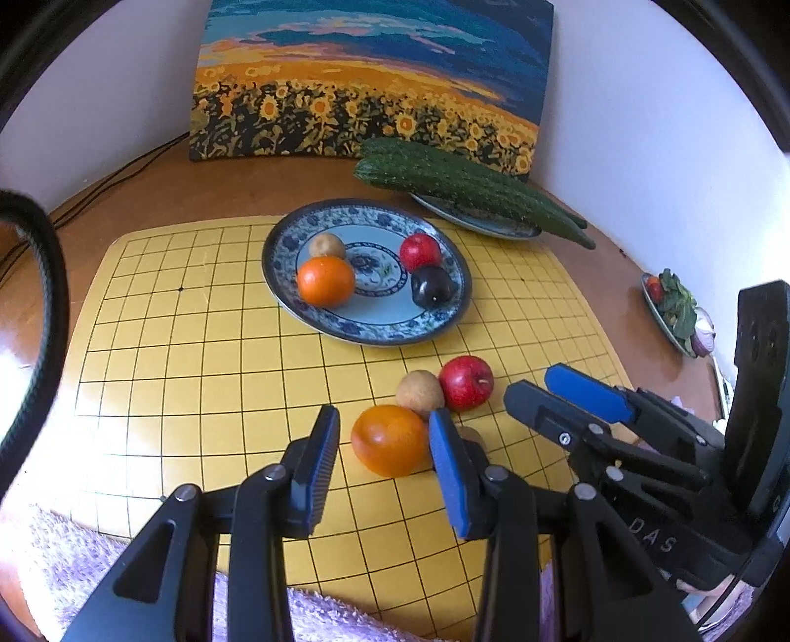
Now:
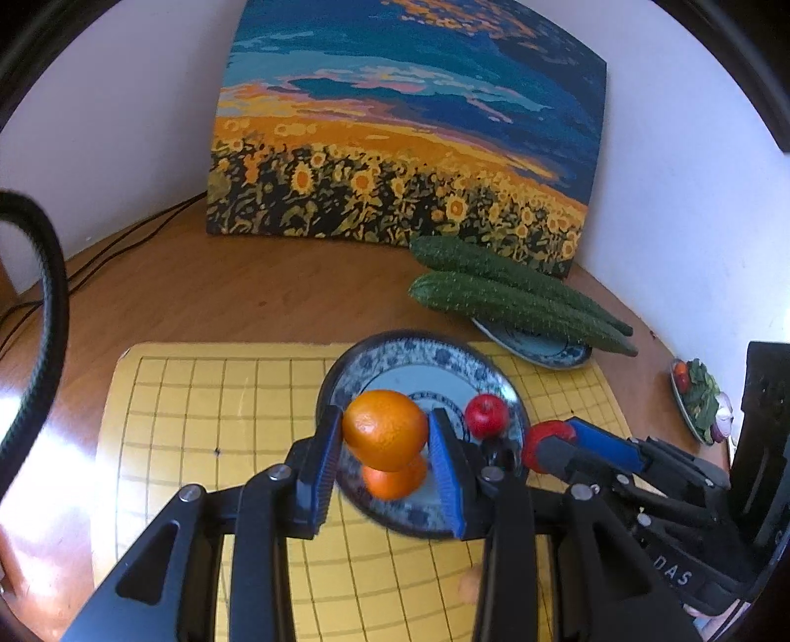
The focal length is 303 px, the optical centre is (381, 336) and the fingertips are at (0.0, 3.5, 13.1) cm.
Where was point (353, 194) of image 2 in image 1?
[312, 116]
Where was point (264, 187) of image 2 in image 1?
[237, 118]
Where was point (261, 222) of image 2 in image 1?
[235, 146]
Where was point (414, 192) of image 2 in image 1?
[366, 112]
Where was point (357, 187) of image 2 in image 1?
[316, 111]
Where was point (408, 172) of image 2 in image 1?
[360, 96]
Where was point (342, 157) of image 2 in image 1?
[302, 88]
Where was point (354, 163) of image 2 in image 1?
[312, 92]
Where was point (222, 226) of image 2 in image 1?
[202, 152]
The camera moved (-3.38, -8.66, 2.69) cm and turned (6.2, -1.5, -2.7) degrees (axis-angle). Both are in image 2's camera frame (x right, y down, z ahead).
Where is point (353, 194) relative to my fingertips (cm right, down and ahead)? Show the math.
Same point in image 1: (312, 116)
Lens distortion: too large to triangulate
Depth by eye ~ 28.8 cm
Right of the camera ~ -2.9 cm
Down from the camera ~ -14.7 cm
Offset = (right, down, depth) - fingertips = (-2.9, -14.7, 28.8) - (0.0, 3.5, 13.1) = (-2.9, -18.2, 15.7) cm
Would closing now pinch that exact spot? no
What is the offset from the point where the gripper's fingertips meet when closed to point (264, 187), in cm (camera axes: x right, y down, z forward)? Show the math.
Same point in image 1: (237, 118)
Lens distortion: too large to triangulate
Depth by eye ~ 26.5 cm
Right of the camera ~ -11.9 cm
Down from the camera ~ -15.1 cm
Offset = (right, down, depth) - fingertips = (-11.9, -15.1, 26.5) - (0.0, 3.5, 13.1) = (-11.9, -18.6, 13.4) cm
Would closing now pinch that exact spot? no
